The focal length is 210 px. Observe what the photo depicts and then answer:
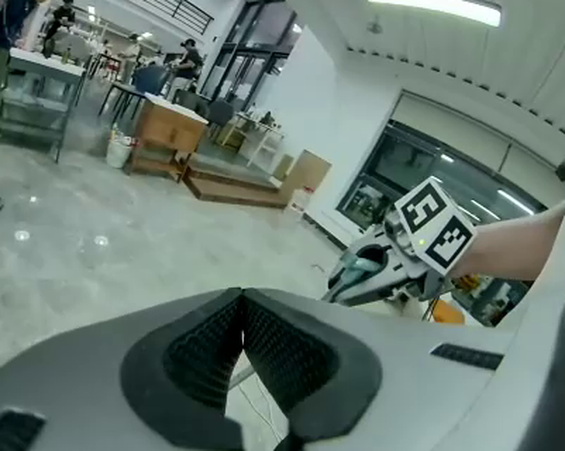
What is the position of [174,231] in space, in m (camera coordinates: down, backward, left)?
(0.066, -1.428, 0.779)

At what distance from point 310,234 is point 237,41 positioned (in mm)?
5298

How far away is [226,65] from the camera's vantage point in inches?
176.22

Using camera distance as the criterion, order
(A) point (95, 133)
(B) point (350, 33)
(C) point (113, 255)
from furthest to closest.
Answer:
1. (B) point (350, 33)
2. (A) point (95, 133)
3. (C) point (113, 255)

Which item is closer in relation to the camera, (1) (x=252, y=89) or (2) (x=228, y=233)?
(2) (x=228, y=233)

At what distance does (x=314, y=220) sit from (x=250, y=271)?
2.069 metres

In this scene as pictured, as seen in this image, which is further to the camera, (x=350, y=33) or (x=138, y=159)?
(x=350, y=33)

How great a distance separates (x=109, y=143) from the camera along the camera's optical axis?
4.766ft

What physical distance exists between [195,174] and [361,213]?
2544 millimetres

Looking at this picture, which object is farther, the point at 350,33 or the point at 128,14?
the point at 128,14

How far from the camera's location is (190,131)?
179.9cm

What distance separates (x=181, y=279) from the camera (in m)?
1.140

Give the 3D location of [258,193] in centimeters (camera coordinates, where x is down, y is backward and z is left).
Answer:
(-44.3, -297.4, 33.1)

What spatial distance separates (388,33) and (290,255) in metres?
3.036

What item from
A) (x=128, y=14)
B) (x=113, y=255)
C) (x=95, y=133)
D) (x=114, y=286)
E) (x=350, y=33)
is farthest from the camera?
(x=128, y=14)

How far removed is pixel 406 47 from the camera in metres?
2.131

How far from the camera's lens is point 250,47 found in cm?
424.1

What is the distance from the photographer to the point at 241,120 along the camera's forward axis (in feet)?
12.466

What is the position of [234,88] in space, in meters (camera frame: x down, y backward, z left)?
(-3.469, -4.591, 1.117)

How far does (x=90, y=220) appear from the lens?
98.3cm

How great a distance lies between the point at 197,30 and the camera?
4.057 meters

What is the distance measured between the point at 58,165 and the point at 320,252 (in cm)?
282.4

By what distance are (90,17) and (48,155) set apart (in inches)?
216.34
